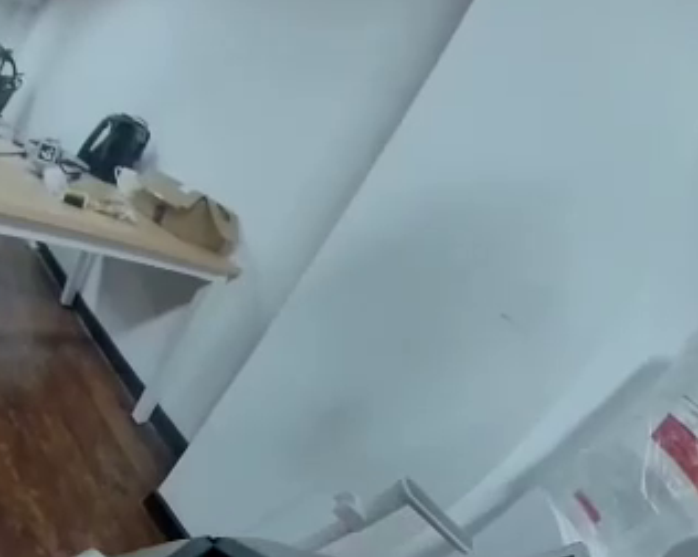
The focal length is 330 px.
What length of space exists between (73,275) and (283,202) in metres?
1.272

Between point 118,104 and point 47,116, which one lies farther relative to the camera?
point 47,116

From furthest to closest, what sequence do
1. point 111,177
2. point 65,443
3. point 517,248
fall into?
1. point 111,177
2. point 65,443
3. point 517,248

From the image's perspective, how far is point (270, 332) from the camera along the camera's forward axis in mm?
741

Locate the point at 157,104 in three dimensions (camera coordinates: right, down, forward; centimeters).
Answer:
(-83.9, -90.0, 142.4)

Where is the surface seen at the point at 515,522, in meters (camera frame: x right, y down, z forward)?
(0.428, 0.514, 0.662)

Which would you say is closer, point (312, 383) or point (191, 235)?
point (312, 383)

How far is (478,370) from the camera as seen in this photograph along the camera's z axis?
607mm

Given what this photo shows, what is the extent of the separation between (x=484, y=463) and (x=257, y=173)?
41.59 inches

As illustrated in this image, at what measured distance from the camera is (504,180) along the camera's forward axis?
659mm

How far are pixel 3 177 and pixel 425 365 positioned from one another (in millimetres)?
990

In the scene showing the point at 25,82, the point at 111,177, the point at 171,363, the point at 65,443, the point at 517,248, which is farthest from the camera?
the point at 25,82

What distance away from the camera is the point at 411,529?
56.7 cm

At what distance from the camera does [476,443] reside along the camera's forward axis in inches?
22.80

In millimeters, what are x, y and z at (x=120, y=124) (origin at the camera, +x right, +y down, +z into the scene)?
(-919, -739, 1226)

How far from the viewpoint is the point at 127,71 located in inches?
63.27

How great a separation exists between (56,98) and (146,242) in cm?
263.9

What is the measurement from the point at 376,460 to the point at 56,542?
85.2cm

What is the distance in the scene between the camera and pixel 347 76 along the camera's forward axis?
109.8cm

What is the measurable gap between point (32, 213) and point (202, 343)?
75.6cm

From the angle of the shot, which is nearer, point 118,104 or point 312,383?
point 312,383

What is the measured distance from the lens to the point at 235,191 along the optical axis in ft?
3.837

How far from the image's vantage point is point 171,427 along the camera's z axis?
42.22 inches
